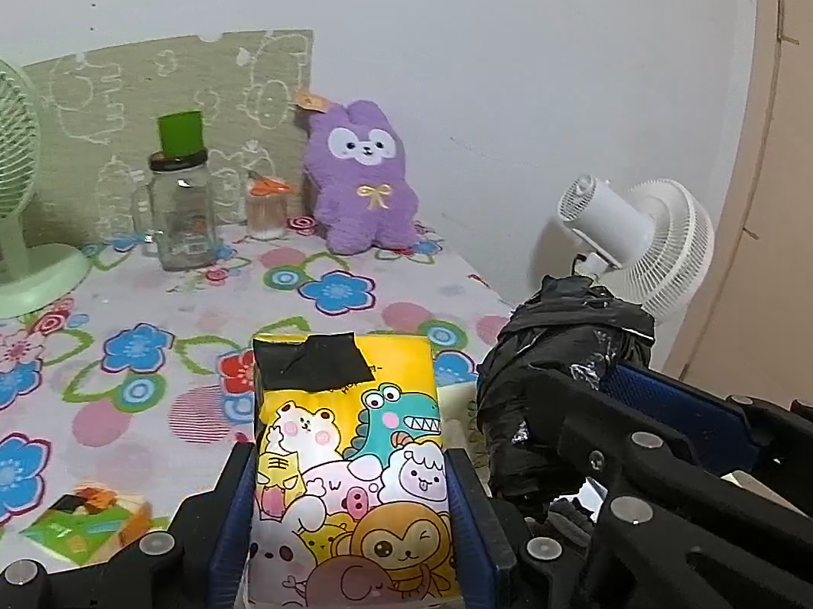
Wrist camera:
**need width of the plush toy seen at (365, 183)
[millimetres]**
approx. 130 millimetres

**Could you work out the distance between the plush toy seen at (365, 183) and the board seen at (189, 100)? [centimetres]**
approx. 27.0 centimetres

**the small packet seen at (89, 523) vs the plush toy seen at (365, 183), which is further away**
the plush toy

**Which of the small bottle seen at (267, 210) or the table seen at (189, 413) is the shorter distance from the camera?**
the table

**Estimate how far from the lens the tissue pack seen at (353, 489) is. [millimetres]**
approx. 101 millimetres

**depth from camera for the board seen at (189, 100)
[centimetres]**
approx. 55.6 centimetres

